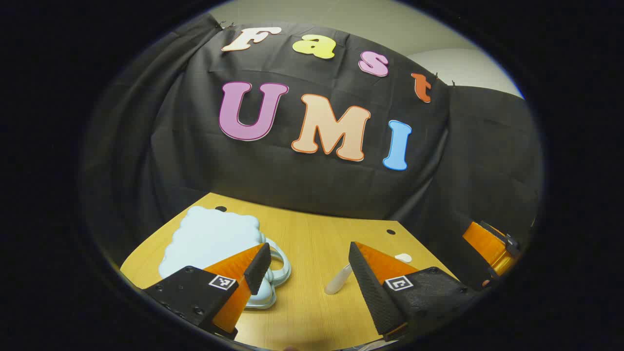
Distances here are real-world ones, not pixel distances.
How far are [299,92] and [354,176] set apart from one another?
0.511 metres

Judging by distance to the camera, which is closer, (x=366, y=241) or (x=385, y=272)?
(x=385, y=272)

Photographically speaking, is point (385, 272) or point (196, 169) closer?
point (385, 272)

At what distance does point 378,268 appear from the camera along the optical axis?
3.56 inches

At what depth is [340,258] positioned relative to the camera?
1.429 ft

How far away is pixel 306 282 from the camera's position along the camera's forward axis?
311mm

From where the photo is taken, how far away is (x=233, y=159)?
2.252 feet

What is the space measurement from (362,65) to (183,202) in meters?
1.346

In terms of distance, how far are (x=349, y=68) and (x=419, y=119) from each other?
1.631 ft

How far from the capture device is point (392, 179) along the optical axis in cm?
73.6

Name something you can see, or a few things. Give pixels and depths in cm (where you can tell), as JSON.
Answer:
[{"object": "white tube", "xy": [337, 282], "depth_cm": 26.0}, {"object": "looped handle", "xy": [280, 268]}, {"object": "light wooden table", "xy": [312, 243]}, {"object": "suitcase", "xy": [209, 241]}]

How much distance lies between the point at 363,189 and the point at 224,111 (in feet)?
2.660

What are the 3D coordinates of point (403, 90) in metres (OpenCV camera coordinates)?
(0.510, -0.552, 0.624)

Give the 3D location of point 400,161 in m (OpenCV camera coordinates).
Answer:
(0.460, -0.102, 0.710)

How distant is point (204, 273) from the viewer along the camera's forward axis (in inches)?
2.52

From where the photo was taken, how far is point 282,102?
603 mm

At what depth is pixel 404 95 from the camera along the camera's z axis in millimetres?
632
